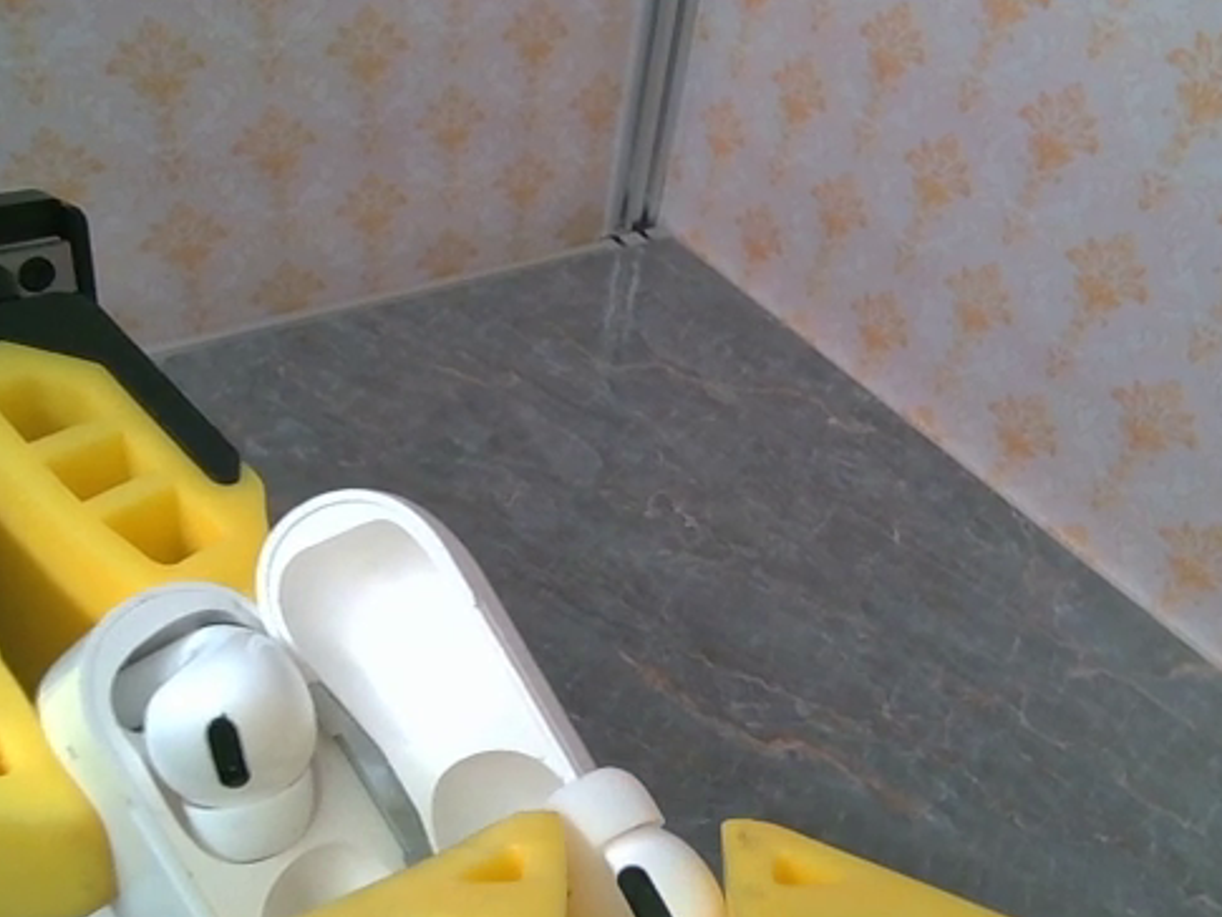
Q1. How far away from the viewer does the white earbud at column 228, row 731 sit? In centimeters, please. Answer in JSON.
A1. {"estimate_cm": 8.9}

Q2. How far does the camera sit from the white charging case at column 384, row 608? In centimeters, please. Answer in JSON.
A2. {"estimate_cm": 10.4}

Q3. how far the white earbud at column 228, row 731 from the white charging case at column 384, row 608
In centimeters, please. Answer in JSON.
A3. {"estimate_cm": 2.0}

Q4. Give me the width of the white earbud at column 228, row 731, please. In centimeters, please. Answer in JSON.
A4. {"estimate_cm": 1.5}

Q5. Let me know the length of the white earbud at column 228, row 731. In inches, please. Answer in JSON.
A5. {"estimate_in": 0.9}

